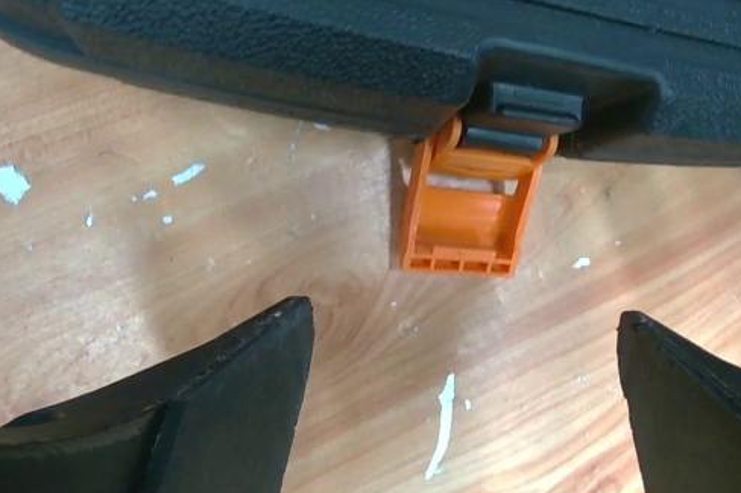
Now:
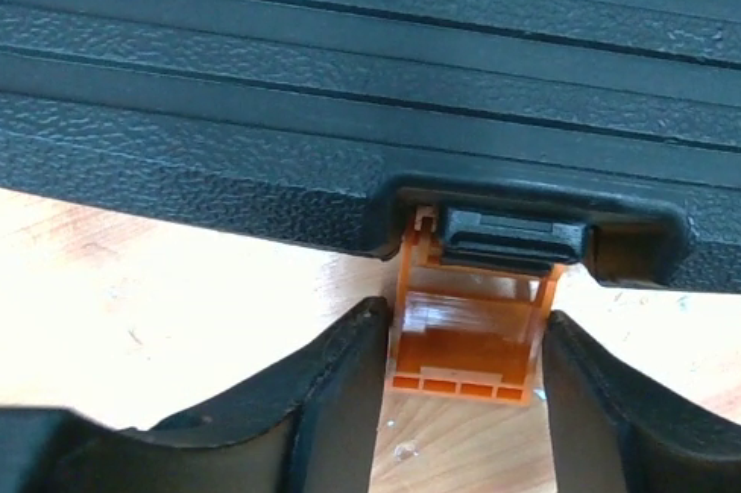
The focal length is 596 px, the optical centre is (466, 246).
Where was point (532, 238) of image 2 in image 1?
[550, 107]
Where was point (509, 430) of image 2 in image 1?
[489, 301]
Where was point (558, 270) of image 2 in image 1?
[548, 147]
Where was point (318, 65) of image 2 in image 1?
out of view
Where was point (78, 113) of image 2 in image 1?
out of view
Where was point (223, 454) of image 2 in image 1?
on the gripper
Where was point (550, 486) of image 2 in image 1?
[522, 345]
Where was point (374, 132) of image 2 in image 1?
[470, 12]
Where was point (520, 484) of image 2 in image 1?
[499, 346]
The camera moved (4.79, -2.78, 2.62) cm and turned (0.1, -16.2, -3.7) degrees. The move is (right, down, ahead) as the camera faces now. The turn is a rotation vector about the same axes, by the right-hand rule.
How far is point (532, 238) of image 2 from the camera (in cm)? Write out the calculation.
Same point in image 1: (550, 107)
Lens distortion: small
Without the rotation = (550, 107) rotated by (-0.1, 16.2, 3.7) degrees = (744, 108)
Shift in x = 744 - 532 = 212 px
Pixels from centre = 744 - 466 = 278 px
Depth = (focal length * move right - pixels from centre * move ahead) / shift = (596 * 4.79 - 278 * 2.62) / 212 = (2854.84 - 728.36) / 212 = 2126.48 / 212 = 10.0 cm
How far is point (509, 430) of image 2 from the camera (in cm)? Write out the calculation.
Same point in image 1: (489, 301)
Lens distortion: small
Without the rotation = (489, 301) rotated by (-0.1, 16.2, 3.7) degrees = (660, 312)
Shift in x = 660 - 509 = 151 px
Pixels from centre = 660 - 466 = 194 px
Depth = (focal length * move right - pixels from centre * move ahead) / shift = (596 * 4.79 - 194 * 2.62) / 151 = (2854.84 - 508.28) / 151 = 2346.56 / 151 = 15.5 cm
